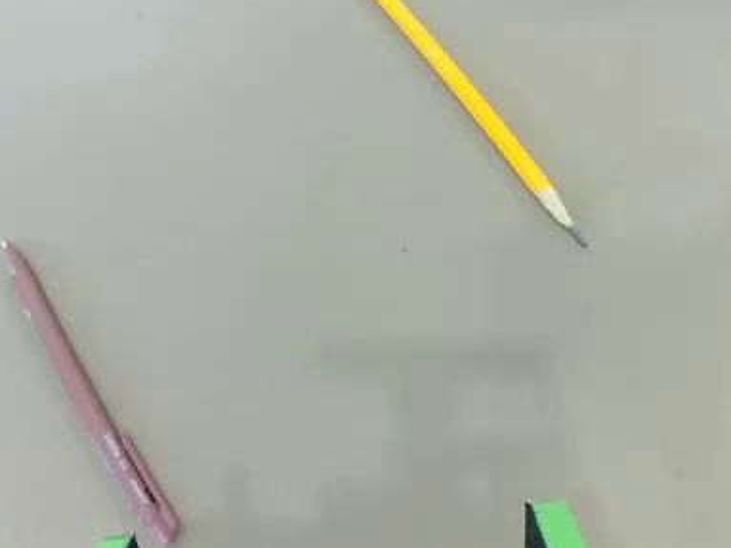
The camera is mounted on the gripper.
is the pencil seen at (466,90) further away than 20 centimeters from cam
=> Yes
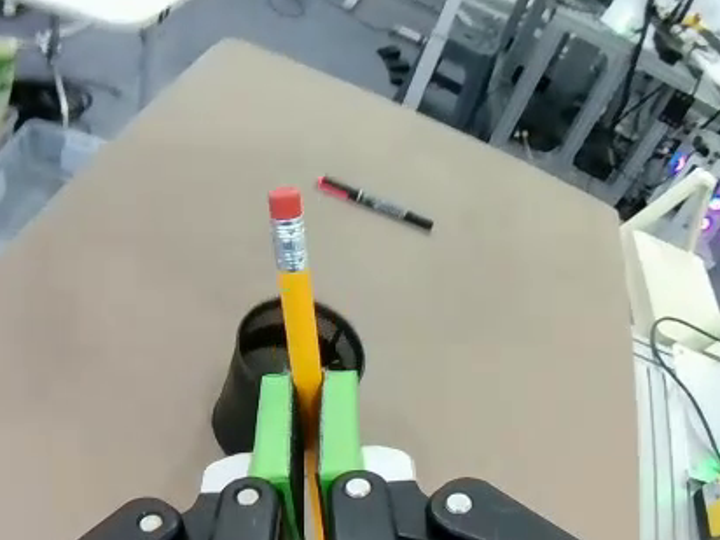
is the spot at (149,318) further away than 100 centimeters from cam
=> No
